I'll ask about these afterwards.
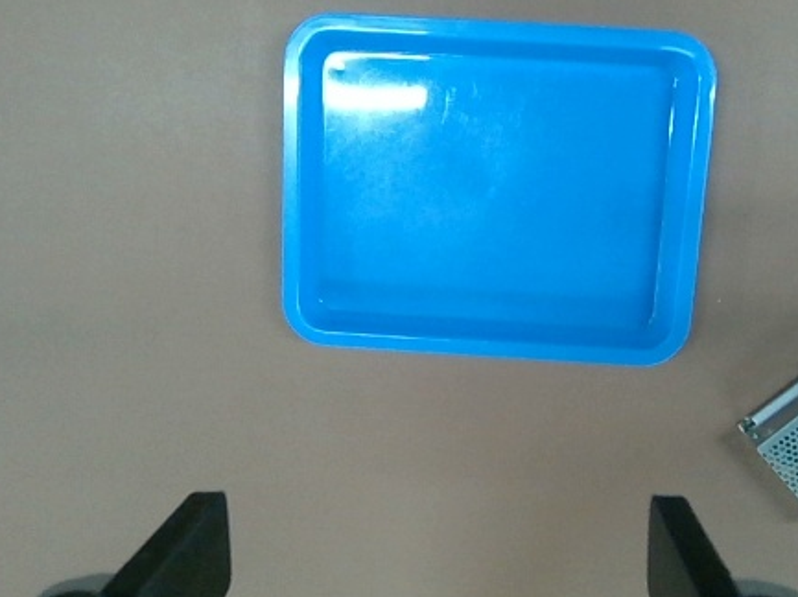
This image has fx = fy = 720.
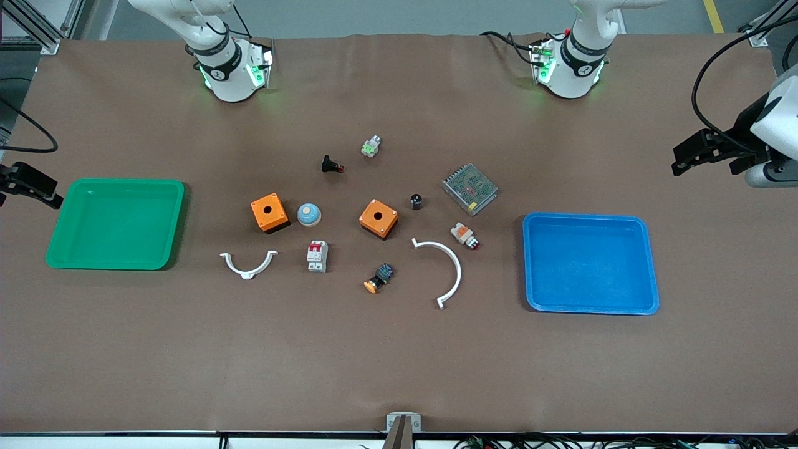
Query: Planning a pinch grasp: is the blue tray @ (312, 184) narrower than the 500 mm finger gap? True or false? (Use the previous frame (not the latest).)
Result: True
